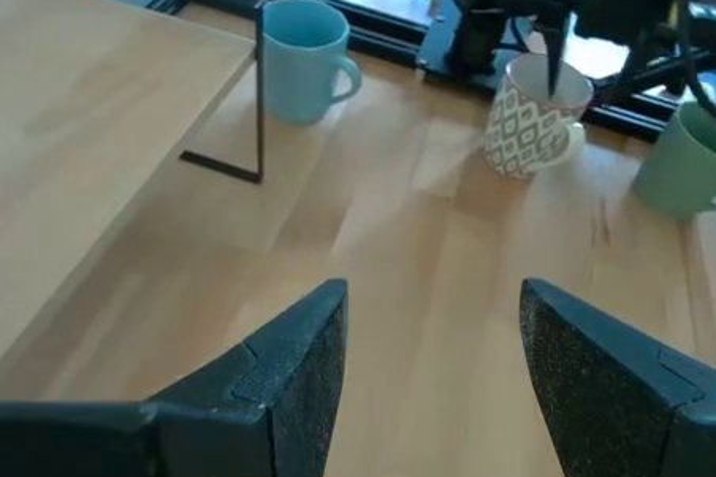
Tell me the distance from the viewpoint to the mug near column 304, row 59. In cm, please.

47.1

L/R offset to the mug near column 304, row 59 from the tips in cm?

left 8.5

Given the wrist camera frame, should the end effector be moved up or down to point directly at the mug near column 304, row 59?

up

